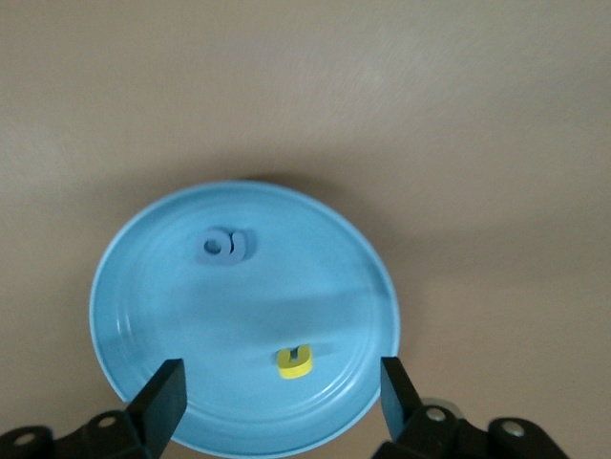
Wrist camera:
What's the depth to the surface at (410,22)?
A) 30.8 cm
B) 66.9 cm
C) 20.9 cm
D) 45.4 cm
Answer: C
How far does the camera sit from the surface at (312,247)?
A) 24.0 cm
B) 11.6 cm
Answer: A
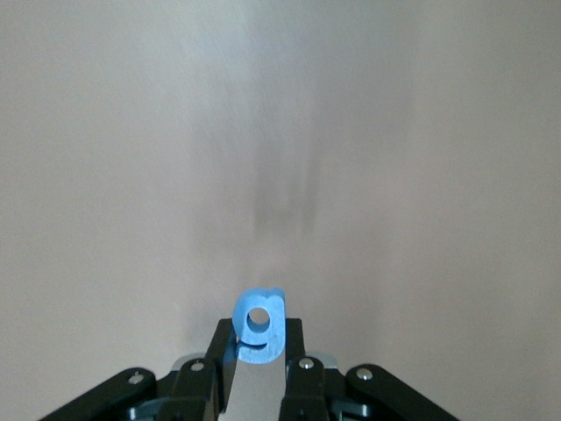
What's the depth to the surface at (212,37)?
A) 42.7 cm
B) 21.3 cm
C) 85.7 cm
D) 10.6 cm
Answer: B
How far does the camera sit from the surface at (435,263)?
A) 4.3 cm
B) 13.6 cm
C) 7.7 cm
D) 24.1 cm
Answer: D
